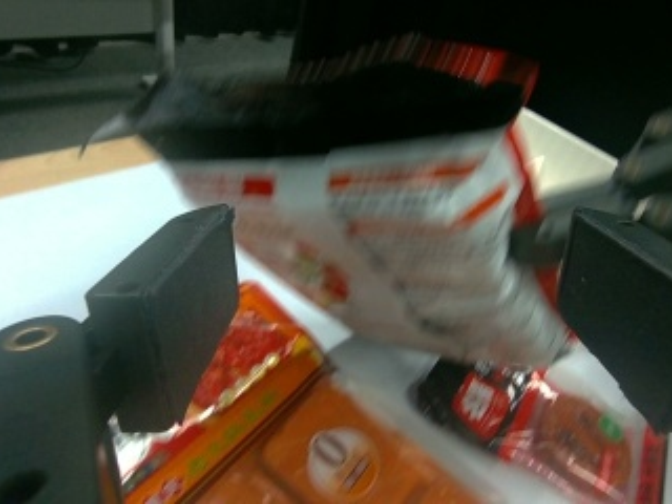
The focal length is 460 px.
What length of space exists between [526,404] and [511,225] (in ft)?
0.599

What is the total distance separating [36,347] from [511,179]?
12.9cm

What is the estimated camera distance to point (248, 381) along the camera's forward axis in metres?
0.266

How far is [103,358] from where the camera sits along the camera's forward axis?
0.070m

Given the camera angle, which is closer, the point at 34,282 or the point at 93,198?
the point at 34,282

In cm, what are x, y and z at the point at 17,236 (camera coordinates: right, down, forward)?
(-21.5, -1.1, 32.6)

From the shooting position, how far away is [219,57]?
2.245 m

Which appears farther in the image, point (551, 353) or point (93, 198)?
point (93, 198)

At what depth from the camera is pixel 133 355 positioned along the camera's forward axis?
73mm

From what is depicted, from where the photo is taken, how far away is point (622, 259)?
0.079m

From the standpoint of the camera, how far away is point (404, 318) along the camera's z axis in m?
0.215

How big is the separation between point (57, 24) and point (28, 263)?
152.4cm

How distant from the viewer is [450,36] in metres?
1.229

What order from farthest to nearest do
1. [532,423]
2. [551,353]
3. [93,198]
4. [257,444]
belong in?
[93,198] > [532,423] > [257,444] > [551,353]

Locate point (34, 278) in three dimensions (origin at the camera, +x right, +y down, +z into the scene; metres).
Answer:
(-0.190, 0.017, 0.303)

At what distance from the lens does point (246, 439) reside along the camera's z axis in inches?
9.27

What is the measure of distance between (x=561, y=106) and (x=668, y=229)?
1045mm

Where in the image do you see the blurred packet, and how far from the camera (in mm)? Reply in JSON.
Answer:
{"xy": [389, 211], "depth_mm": 149}
